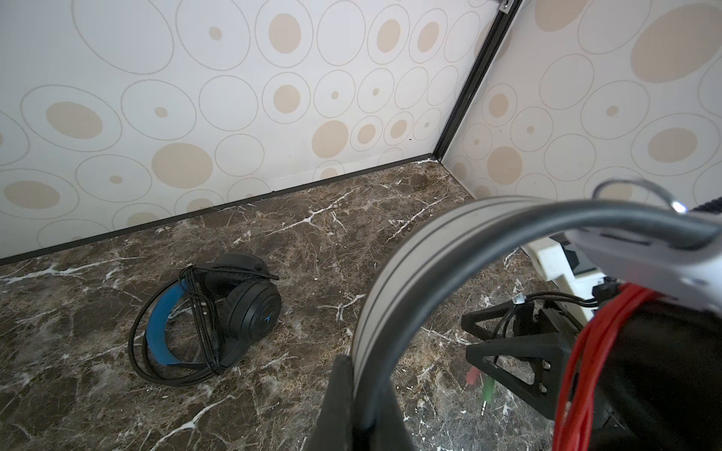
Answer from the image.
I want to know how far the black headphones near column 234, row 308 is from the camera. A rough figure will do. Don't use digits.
Thirty-eight centimetres

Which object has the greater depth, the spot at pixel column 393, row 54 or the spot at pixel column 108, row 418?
The spot at pixel column 393, row 54

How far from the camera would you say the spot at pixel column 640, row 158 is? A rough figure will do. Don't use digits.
Fifty centimetres

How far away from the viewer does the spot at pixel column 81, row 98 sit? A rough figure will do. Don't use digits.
Thirty-seven centimetres

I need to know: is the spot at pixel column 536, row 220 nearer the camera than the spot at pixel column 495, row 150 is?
Yep

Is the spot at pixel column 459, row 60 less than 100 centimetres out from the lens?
Yep

